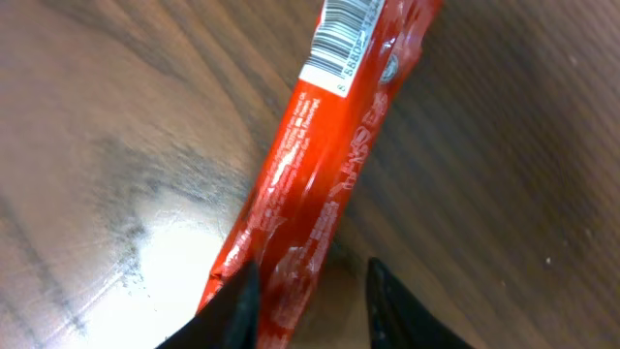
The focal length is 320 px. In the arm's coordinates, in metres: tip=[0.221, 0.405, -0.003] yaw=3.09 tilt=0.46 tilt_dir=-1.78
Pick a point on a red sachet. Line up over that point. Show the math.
Red sachet: at (364, 52)
Spot straight below the gripper: (306, 288)
Error right in the image: about 0.015 m
Error up in the image: about 0.067 m
Image right, in the arm's axes = (cos(yaw), sin(yaw)) = (cos(3.09), sin(3.09)) = (-0.999, 0.052)
Image up, in the arm's axes = (-sin(yaw), cos(yaw)) = (-0.052, -0.999)
Move = error right * image right + error up * image up = 0.015 * (-0.999, 0.052) + 0.067 * (-0.052, -0.999) = (-0.018, -0.066) m
New position = tip + move = (0.221, 0.405) + (-0.018, -0.066) = (0.203, 0.339) m
Length of the move = sqrt((-0.018)^2 + (-0.066)^2) = 0.068 m
Lined up before the move (within 0.02 m)? 0.068 >= 0.02, so no
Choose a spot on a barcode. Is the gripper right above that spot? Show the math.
Barcode: at (350, 15)
Spot straight below the gripper: (306, 288)
Error right in the image: about 0.011 m
Error up in the image: about 0.077 m
Image right, in the arm's axes = (cos(yaw), sin(yaw)) = (cos(3.09), sin(3.09)) = (-0.999, 0.052)
Image up, in the arm's axes = (-sin(yaw), cos(yaw)) = (-0.052, -0.999)
Move = error right * image right + error up * image up = 0.011 * (-0.999, 0.052) + 0.077 * (-0.052, -0.999) = (-0.015, -0.076) m
New position = tip + move = (0.221, 0.405) + (-0.015, -0.076) = (0.206, 0.329) m
Length of the move = sqrt((-0.015)^2 + (-0.076)^2) = 0.077 m
Lined up (within 0.02 m)? 0.077 >= 0.02, so no
